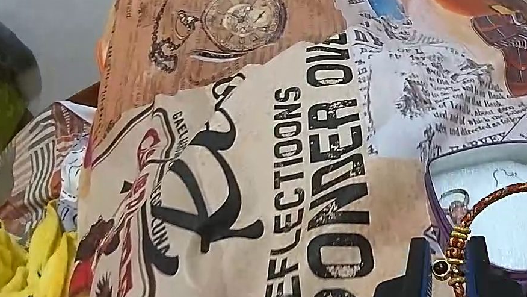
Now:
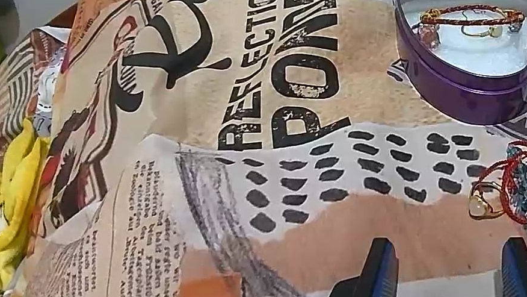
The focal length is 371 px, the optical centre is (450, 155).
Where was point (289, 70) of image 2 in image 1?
[324, 251]
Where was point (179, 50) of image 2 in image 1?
[209, 211]
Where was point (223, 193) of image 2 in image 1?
out of view
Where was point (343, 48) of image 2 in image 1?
[375, 218]
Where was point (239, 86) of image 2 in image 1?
[275, 259]
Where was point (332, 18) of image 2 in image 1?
[362, 188]
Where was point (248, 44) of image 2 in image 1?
[278, 204]
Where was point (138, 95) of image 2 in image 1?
[174, 259]
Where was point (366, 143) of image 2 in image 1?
out of view
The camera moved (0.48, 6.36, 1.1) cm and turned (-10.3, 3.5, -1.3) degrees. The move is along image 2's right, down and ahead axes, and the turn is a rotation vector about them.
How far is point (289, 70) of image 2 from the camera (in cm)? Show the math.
Same point in image 1: (324, 251)
Lens distortion: too large to triangulate
Depth ≈ 18.7 cm
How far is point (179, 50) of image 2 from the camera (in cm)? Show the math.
Same point in image 1: (209, 211)
Lens distortion: too large to triangulate
Depth ≈ 18.5 cm
